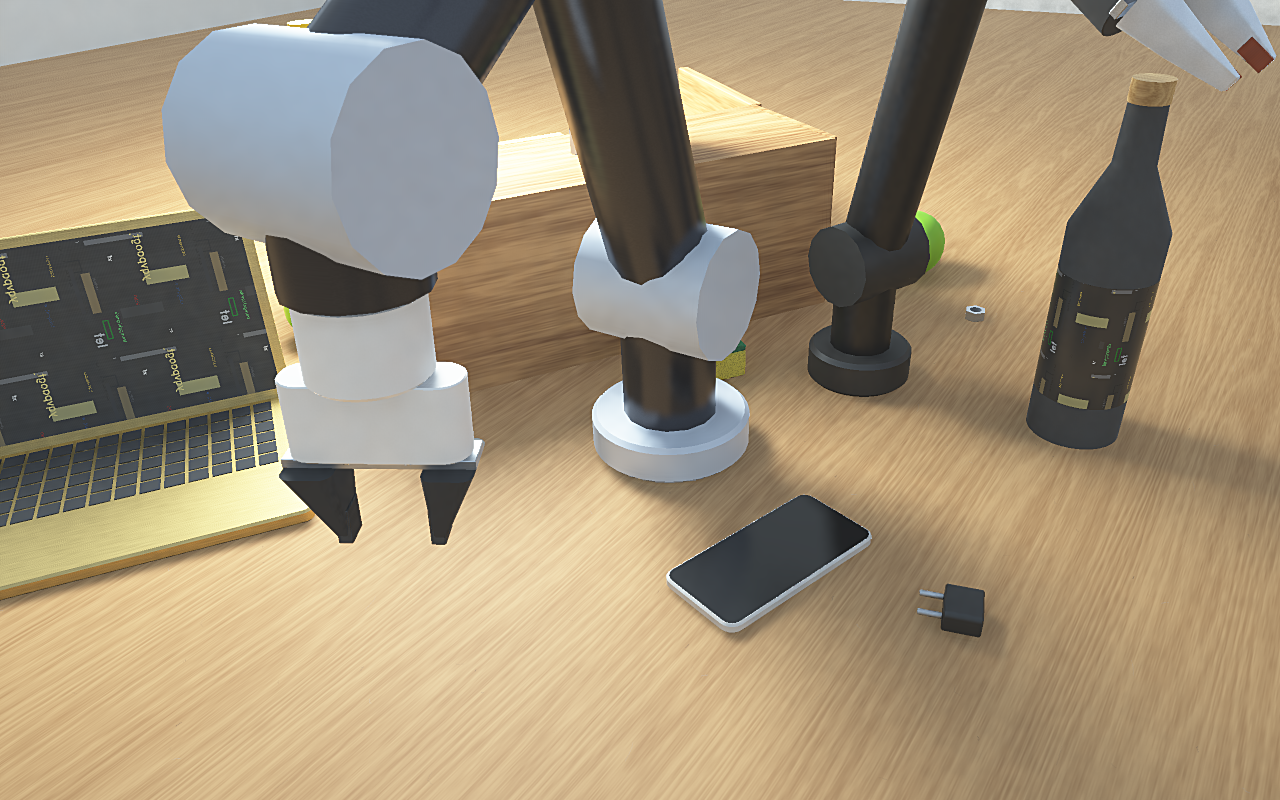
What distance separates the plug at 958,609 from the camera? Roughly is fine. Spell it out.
twenty-four inches

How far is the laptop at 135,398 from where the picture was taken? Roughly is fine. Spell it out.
thirty-four inches

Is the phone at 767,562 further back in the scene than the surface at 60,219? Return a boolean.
false

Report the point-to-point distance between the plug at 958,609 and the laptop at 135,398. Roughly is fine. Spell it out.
twenty-nine inches

